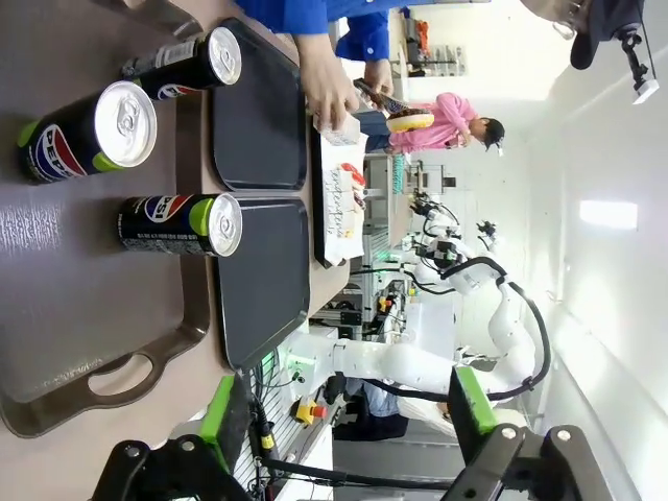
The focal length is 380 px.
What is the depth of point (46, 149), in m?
0.19
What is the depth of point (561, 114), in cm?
354.3
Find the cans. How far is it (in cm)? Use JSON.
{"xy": [183, 221], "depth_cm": 28.4}
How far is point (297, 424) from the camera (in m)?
1.18
